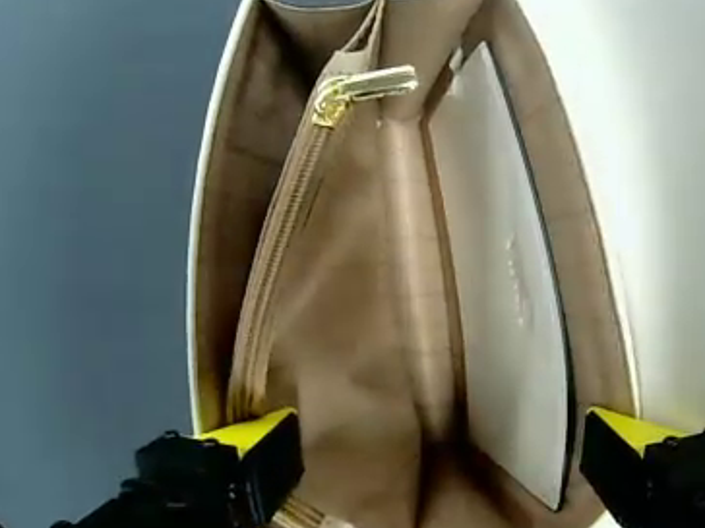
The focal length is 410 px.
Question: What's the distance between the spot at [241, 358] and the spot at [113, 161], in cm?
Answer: 16.0cm

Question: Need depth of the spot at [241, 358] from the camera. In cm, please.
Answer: 9.8cm

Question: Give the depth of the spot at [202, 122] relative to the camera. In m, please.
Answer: 0.200m

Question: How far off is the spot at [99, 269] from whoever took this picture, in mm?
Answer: 188mm

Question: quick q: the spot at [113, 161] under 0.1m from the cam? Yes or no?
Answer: No

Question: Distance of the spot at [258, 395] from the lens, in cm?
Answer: 10.0cm

